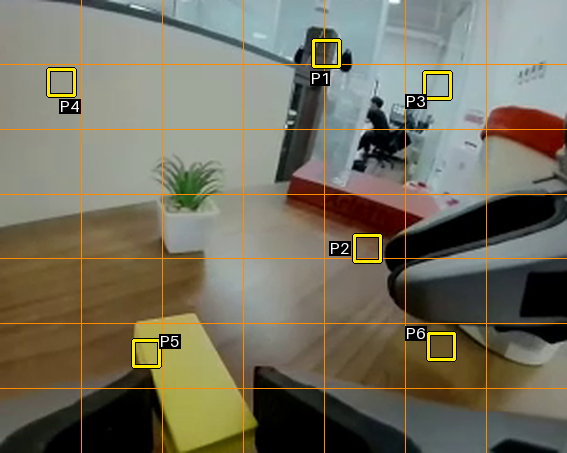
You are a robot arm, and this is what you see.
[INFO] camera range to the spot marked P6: 23.9 cm
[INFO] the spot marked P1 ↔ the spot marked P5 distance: 170.4 cm
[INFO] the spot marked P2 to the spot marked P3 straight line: 385.2 cm
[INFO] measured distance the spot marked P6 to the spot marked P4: 51.6 cm
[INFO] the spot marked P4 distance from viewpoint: 27.3 cm
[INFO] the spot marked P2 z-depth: 37.5 cm
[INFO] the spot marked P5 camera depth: 9.7 cm
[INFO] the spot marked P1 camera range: 145.3 cm
